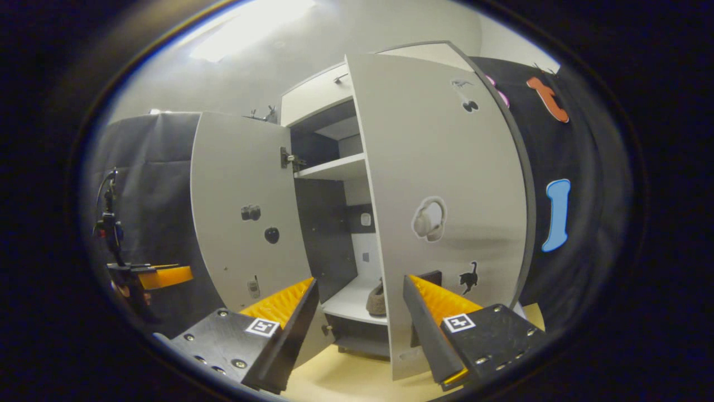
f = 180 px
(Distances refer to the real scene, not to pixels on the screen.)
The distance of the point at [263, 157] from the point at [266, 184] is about 7 centimetres.
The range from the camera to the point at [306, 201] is 47 centimetres.
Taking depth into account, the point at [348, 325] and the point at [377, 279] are 23 centimetres apart.
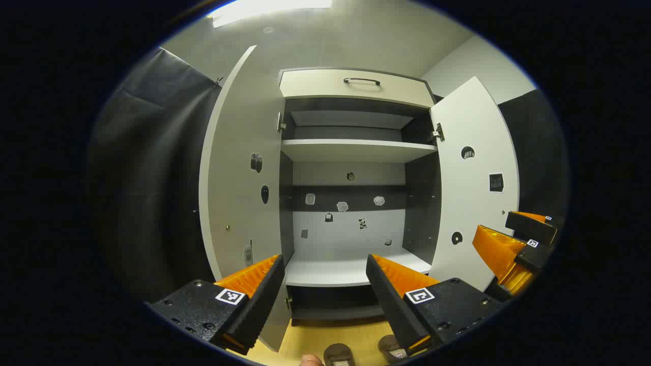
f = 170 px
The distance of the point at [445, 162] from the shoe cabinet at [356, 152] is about 31 centimetres.
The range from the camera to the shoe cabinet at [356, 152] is 57 centimetres.
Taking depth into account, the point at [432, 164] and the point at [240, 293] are 62 centimetres apart.
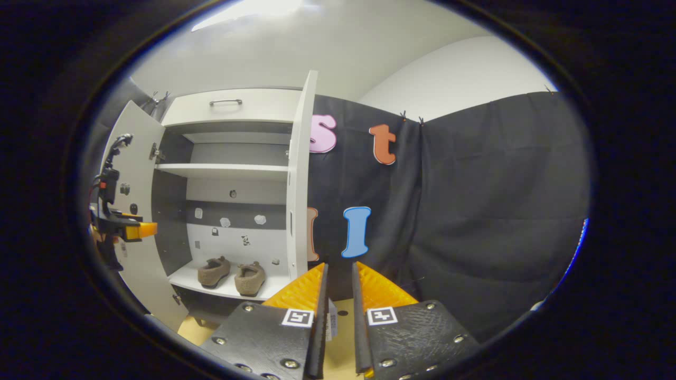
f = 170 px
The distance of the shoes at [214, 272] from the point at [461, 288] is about 108 centimetres.
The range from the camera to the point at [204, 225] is 56 centimetres.
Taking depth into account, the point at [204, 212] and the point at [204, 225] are 6 centimetres apart.
